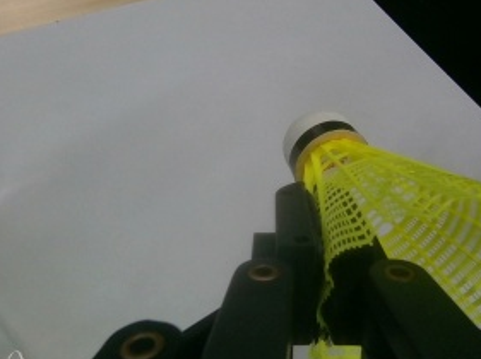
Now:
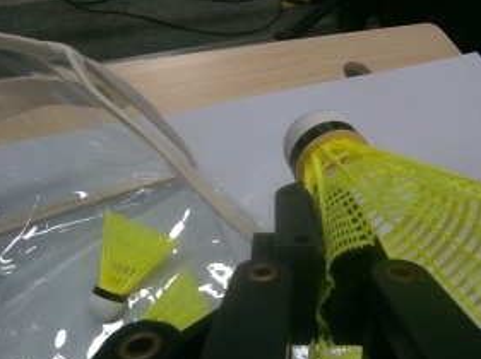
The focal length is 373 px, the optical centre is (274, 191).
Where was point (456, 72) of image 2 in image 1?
out of view
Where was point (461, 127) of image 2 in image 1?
[317, 45]
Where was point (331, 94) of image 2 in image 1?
[135, 21]
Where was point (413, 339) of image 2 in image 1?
on the gripper
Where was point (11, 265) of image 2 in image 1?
out of view
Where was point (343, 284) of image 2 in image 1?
on the gripper
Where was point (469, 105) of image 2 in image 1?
[325, 17]
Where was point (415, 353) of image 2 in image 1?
on the gripper
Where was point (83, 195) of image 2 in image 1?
out of view
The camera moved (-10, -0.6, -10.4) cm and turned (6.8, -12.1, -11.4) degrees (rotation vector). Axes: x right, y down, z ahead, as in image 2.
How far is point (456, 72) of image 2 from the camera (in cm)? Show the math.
Same point in image 1: out of view, so can't triangulate
Estimated depth ≈ 60.3 cm
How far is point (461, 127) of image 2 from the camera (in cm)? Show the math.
Same point in image 1: (317, 45)
Lens distortion: small
Corrected for the turn = (317, 45) rotated by (-6.8, 12.1, 11.4) degrees = (421, 107)
Disparity in x = 421 − 461 = -40 px
Pixels from centre = 421 − 274 = 147 px
Depth = (focal length × move right − pixels from centre × move ahead) / disparity = (373 × (-10) − 147 × (-10.4)) / (-40) = (-3730 − (-1528.8)) / (-40) = -2201.2 / (-40) = 55.0 cm
